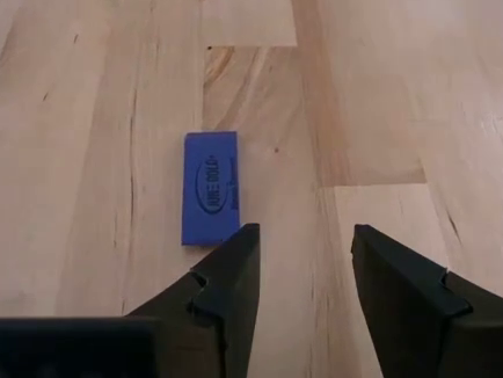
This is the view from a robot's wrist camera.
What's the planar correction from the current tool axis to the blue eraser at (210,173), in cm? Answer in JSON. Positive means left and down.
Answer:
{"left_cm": 3.5, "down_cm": -0.6}
